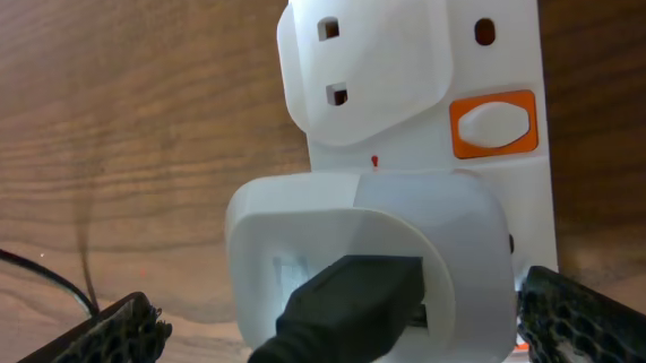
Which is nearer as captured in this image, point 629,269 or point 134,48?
point 629,269

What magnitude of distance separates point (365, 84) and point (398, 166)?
0.96 inches

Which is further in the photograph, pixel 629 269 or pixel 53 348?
pixel 629 269

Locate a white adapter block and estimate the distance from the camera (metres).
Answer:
(361, 231), 0.074 metres

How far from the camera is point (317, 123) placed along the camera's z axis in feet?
0.353

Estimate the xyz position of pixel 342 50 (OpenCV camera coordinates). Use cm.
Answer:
(0.5, -3.6, 10.1)

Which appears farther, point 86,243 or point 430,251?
point 86,243

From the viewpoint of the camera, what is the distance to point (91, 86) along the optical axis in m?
0.182

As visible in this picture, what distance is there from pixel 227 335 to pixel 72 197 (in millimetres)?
117

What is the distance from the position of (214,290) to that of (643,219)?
0.161 metres

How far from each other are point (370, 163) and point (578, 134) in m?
0.061

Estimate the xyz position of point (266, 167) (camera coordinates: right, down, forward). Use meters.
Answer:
(-0.023, -0.005, 0.148)

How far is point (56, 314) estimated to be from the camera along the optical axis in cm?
22.5

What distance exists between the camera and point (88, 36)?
0.177 m

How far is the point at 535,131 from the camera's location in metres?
0.092

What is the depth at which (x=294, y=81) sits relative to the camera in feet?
0.352

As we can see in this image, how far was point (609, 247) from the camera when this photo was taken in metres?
0.106

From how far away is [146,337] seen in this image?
87 mm
